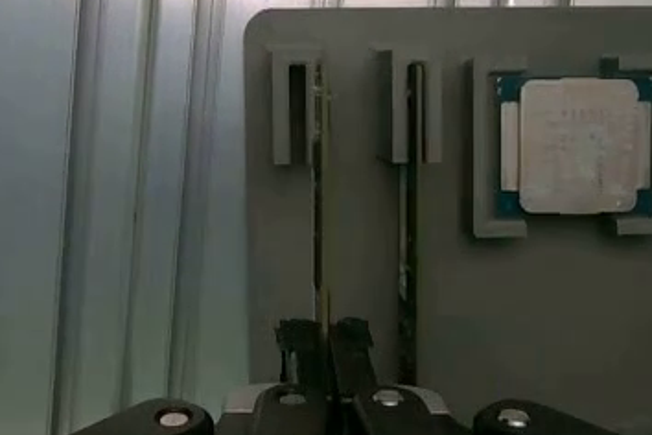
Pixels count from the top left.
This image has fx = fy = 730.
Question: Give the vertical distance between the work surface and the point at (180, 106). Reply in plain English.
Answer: Its height is 0.0 cm.

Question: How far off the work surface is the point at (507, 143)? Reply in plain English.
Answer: It's 2.0 cm up.

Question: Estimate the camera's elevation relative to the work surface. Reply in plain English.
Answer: The camera is at 24.9 cm.

